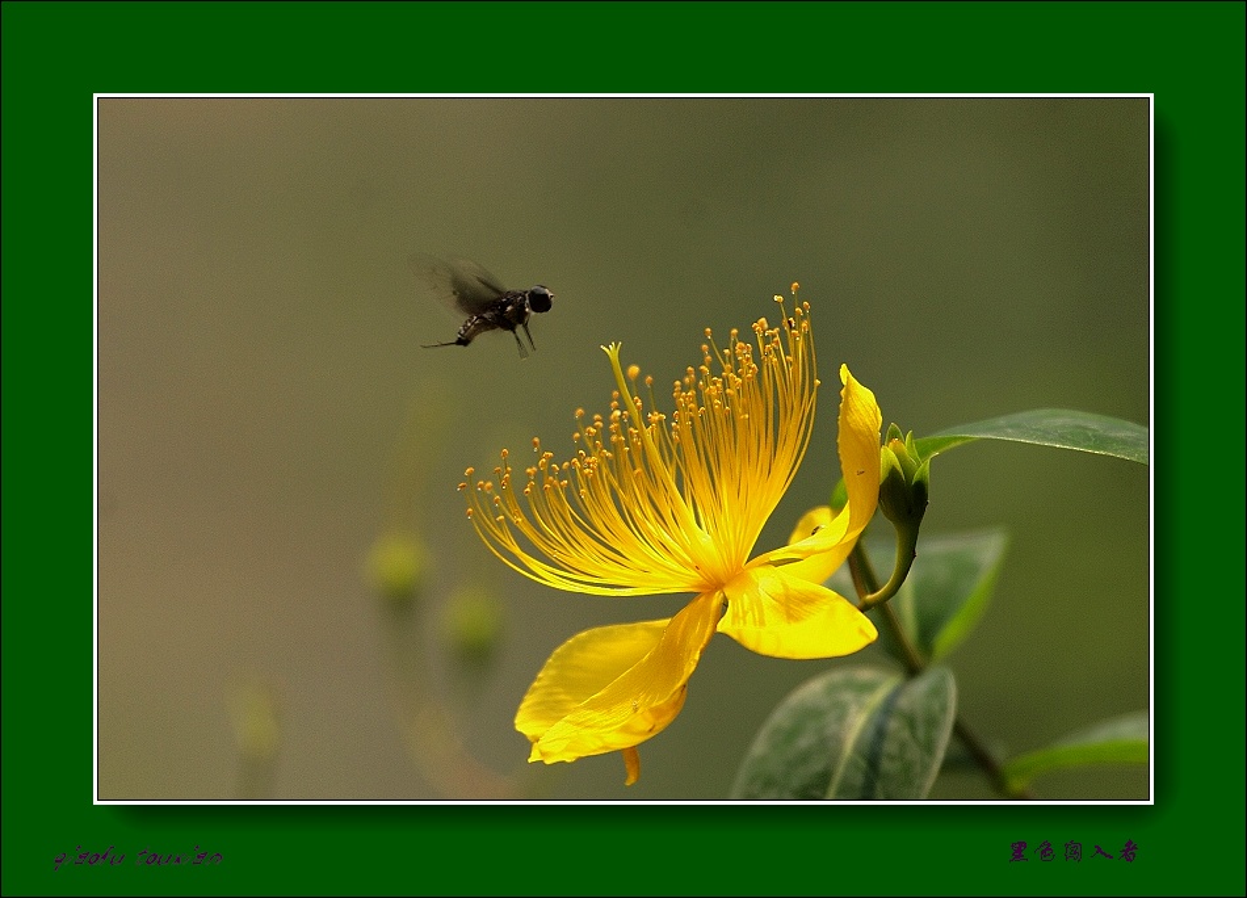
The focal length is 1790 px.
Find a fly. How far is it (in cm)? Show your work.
Pixel: (481, 299)
Edges: (411, 268), (536, 344)
Span in the image = √((536 − 411)² + (344 − 268)²) = 146 px
Physical span ≈ 1.3 cm
Depth = focal length × physical span / span in the image = 1790 × 1.3 / 146 = 15.9 cm
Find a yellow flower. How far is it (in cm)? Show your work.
Pixel: (684, 533)
Edges: (523, 730), (842, 368)
Span in the image = √((842 − 523)² + (730 − 368)²) = 482 px
Physical span ≈ 3.9 cm
Depth = focal length × physical span / span in the image = 1790 × 3.9 / 482 = 14.5 cm
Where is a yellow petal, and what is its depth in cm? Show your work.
Pixel: (616, 684)
Edges: (532, 739), (721, 611)
Span in the image = √((721 − 532)² + (739 − 611)²) = 228 px
Physical span ≈ 1.8 cm
Depth = focal length × physical span / span in the image = 1790 × 1.8 / 228 = 14.1 cm
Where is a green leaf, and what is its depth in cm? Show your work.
Pixel: (1050, 432)
Edges: (919, 440), (1145, 435)
Span in the image = √((1145 − 919)² + (440 − 435)²) = 226 px
Physical span ≈ 1.8 cm
Depth = focal length × physical span / span in the image = 1790 × 1.8 / 226 = 14.3 cm
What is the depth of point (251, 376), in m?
0.212
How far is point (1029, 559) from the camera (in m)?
0.214
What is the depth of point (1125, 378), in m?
0.185
